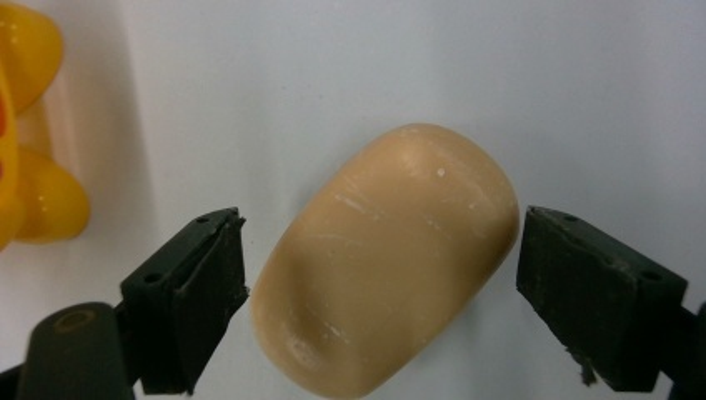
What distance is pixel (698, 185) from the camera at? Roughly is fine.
114 millimetres.
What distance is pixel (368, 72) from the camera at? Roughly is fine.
123 millimetres.
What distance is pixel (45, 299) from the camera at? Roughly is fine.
145 millimetres.
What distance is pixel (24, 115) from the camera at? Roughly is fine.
139 millimetres.
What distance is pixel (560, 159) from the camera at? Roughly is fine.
118 millimetres.
